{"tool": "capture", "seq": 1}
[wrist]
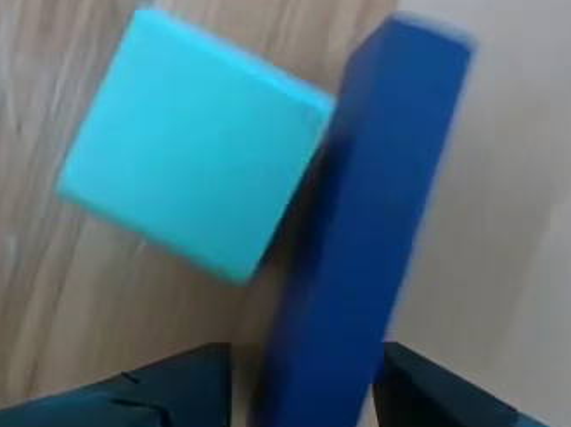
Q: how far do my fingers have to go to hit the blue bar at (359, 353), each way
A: Right by 6 mm; up by 14 mm; back by 20 mm.
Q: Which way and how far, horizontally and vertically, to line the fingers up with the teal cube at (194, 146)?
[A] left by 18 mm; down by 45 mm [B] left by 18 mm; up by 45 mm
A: B
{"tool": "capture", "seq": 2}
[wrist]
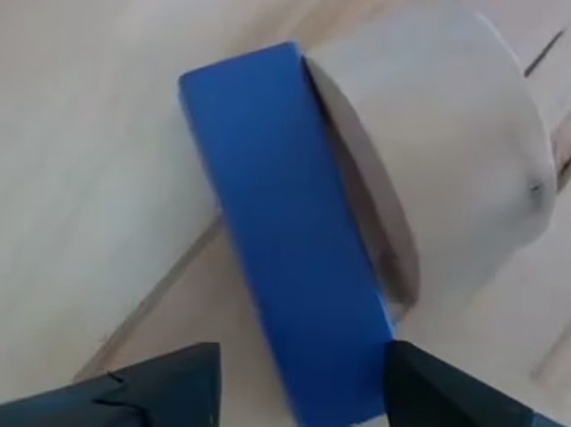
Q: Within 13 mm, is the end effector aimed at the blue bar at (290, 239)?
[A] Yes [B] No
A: B
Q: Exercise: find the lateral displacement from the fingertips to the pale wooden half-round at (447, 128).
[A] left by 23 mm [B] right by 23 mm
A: B
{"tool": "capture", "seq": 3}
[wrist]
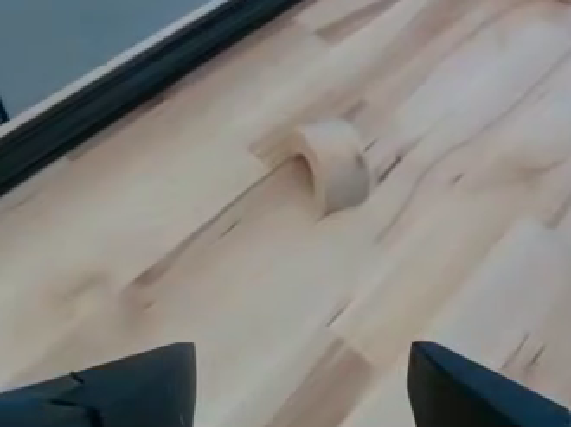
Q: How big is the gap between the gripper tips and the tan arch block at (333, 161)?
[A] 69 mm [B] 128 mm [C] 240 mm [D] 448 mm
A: C
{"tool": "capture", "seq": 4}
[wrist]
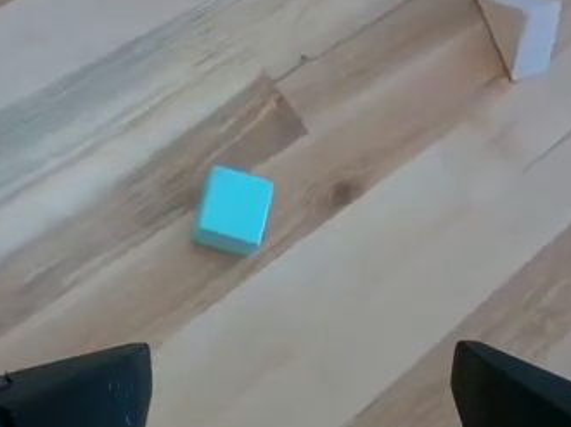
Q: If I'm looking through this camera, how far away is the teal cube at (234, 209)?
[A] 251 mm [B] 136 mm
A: A
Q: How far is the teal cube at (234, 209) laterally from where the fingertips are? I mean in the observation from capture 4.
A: Left by 18 mm.
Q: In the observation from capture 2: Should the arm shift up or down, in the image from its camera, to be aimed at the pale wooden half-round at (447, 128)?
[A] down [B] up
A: B
